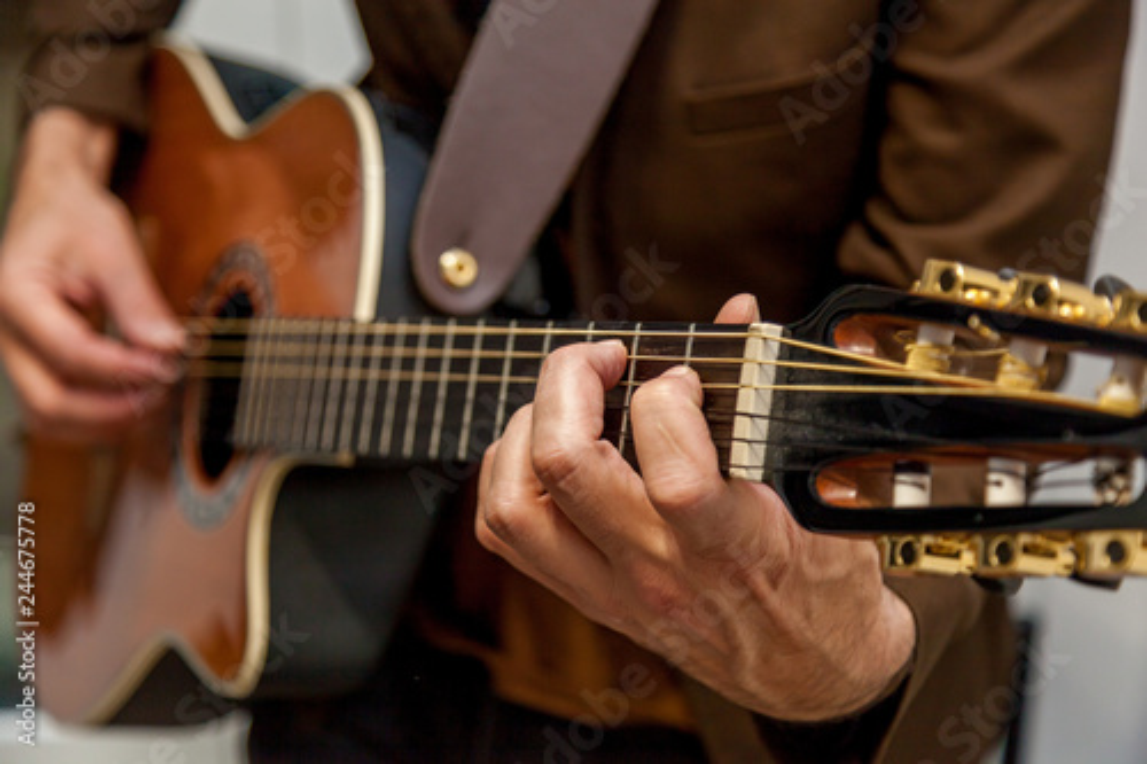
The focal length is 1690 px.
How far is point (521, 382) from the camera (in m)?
0.654
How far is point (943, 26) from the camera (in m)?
0.670
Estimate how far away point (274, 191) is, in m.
0.838
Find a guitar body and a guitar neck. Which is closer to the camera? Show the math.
Guitar body: pixel (186, 496), depth: about 85.4 cm
Guitar neck: pixel (453, 384), depth: about 69.2 cm
Depths: 69.2 < 85.4
Answer: guitar neck
